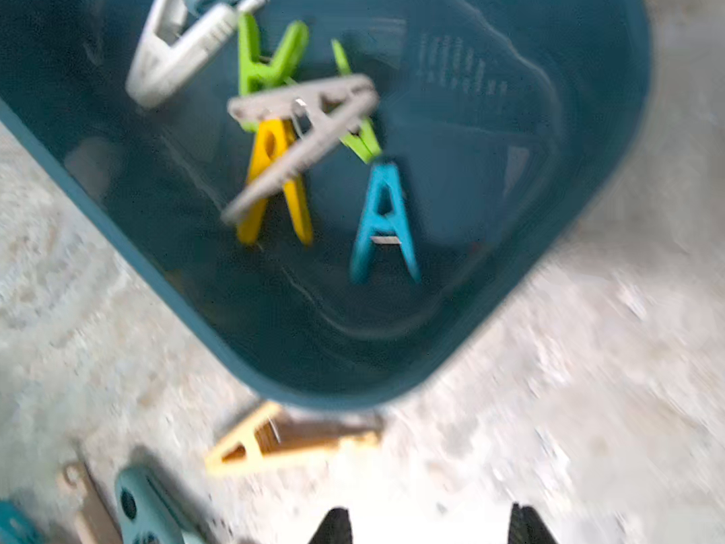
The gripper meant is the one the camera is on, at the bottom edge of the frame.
<question>What planar nudge makes the fingers point straight at the green peg at (363, 143) in metres? A rough figure will do. Answer in a sentence.</question>
<answer>Move the gripper 0.02 m to the left and 0.05 m up.</answer>
